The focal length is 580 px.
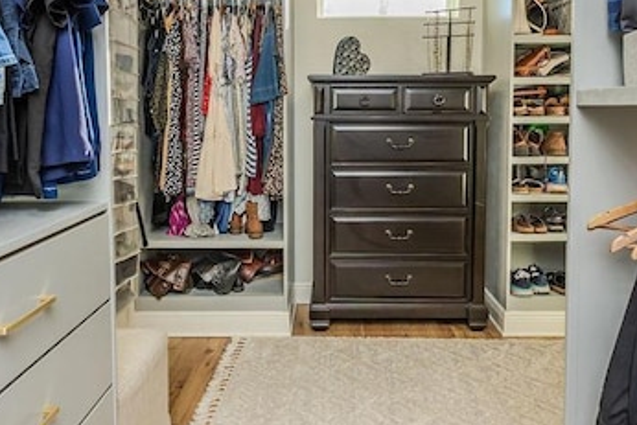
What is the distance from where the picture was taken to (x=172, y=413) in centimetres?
224

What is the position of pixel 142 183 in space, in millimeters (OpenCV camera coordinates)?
(-867, -156, 2905)

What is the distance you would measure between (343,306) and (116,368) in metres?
1.53

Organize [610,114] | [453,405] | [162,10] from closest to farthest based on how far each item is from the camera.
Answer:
[610,114], [453,405], [162,10]

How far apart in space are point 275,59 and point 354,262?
1.04m

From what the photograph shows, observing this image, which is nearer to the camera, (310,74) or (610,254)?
(610,254)

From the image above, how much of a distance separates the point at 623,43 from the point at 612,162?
0.91ft

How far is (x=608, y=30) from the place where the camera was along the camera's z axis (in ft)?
4.22

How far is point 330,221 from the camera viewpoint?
2843mm

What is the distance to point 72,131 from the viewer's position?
1.17 metres

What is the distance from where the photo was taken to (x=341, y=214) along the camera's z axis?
2838 mm

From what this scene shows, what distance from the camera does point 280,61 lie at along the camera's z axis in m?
2.68

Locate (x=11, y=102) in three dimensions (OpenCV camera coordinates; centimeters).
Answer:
(-59, -22, 112)

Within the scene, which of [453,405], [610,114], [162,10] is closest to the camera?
[610,114]

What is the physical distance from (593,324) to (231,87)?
6.16 ft

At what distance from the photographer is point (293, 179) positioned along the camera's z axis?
3144mm

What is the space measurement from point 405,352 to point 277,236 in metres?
0.83

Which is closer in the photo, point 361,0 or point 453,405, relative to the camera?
point 453,405

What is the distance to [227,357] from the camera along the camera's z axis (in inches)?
105

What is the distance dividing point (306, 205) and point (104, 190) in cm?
197

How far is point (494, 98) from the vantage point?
2.95m

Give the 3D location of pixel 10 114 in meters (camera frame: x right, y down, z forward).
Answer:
(-0.60, -0.19, 1.13)

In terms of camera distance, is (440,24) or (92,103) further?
(440,24)
